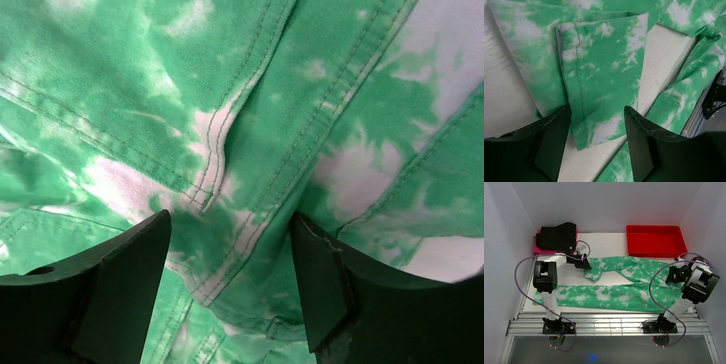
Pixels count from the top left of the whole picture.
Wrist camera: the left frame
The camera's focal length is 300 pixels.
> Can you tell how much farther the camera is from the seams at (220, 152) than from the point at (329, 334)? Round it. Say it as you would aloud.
Five centimetres
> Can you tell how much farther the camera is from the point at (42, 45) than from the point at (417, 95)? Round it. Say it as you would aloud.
Three centimetres
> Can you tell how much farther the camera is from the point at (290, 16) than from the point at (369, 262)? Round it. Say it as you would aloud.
Three centimetres
